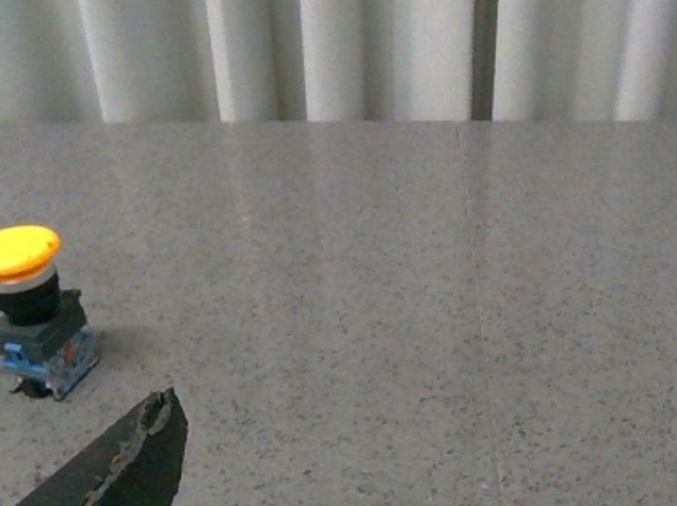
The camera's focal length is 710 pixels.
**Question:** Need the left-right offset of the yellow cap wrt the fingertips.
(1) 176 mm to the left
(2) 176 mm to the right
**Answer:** 1

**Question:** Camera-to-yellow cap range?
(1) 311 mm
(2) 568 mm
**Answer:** 1

